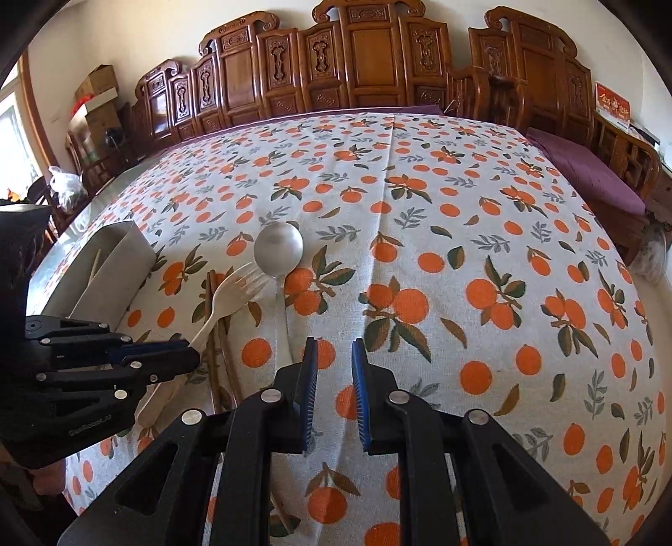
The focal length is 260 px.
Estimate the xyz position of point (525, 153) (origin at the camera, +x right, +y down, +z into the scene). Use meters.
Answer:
(0.342, -0.234, 0.324)

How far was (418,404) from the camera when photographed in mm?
74

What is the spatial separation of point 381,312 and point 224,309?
0.370ft

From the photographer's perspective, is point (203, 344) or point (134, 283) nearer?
point (203, 344)

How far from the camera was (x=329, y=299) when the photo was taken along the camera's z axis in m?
0.182

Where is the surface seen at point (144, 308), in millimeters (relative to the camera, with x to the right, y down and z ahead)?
(-188, 25, 204)

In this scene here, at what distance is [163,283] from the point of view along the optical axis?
22.3 centimetres

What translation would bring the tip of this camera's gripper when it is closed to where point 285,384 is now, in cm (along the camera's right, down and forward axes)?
(-1.9, 0.0, -4.3)

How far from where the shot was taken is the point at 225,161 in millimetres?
424

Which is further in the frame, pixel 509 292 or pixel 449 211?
pixel 449 211

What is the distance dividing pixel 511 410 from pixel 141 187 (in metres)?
0.763

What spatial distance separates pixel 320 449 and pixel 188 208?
1.148 feet

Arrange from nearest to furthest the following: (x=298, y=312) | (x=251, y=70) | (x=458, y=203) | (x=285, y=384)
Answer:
(x=285, y=384)
(x=298, y=312)
(x=458, y=203)
(x=251, y=70)

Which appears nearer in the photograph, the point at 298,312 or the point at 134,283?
the point at 298,312

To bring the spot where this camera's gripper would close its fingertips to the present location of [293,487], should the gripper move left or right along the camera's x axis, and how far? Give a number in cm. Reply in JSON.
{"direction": "left", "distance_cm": 2.3}

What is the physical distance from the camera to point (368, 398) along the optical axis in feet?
0.265

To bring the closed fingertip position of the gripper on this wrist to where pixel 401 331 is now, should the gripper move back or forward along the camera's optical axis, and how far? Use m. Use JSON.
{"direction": "forward", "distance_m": 0.029}

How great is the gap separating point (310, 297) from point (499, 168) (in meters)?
0.320

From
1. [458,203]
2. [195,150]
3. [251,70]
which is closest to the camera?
[458,203]

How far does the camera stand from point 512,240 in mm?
194

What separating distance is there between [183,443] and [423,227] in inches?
8.90

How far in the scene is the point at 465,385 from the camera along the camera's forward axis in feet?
0.419

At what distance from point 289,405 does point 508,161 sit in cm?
42.9

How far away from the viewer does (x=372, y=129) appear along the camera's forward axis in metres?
0.418

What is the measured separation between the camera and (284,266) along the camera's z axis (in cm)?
20.5

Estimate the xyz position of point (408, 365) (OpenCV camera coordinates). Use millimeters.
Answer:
(43, 48, 143)

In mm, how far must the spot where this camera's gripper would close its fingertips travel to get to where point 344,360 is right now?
24
